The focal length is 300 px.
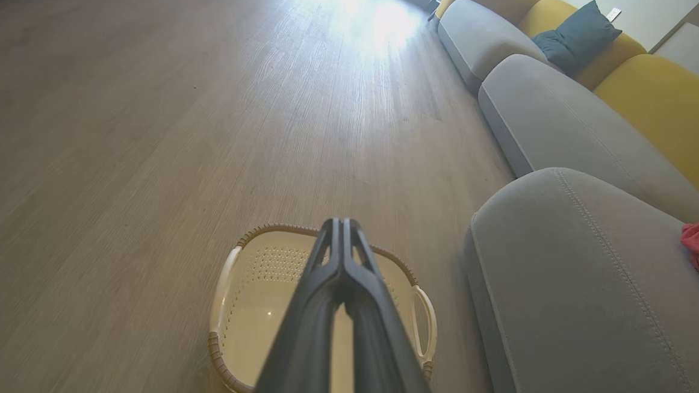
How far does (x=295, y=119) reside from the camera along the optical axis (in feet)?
2.931

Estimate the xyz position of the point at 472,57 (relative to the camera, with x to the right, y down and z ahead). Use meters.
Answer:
(0.707, -0.804, 1.680)

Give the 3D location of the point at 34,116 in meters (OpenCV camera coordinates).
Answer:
(-0.640, -0.163, 0.566)

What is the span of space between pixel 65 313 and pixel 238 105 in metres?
0.609

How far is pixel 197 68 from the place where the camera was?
86.3 cm

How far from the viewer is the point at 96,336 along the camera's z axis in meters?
0.398

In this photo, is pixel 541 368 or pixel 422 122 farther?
pixel 422 122

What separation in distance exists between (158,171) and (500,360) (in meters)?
0.752

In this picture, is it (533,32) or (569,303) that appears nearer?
(569,303)

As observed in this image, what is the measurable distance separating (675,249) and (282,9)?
64.84 inches

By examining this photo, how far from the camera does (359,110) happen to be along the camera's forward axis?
42.36 inches

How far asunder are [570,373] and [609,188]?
1.193 ft

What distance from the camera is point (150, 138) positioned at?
2.112 feet

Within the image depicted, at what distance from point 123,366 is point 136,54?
810mm

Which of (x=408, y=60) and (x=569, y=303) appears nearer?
(x=569, y=303)

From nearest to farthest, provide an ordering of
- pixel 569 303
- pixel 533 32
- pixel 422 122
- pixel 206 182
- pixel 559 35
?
pixel 569 303 → pixel 206 182 → pixel 422 122 → pixel 559 35 → pixel 533 32

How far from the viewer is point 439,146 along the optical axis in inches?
45.25

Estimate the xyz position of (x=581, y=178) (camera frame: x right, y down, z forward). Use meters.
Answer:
(0.442, -0.034, 0.552)

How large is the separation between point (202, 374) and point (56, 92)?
2.245ft

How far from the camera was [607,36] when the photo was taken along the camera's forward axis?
4.590ft

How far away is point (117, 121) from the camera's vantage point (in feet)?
2.087

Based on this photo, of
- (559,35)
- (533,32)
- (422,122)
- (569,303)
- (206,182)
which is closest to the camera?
(569,303)

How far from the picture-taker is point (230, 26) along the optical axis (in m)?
1.112
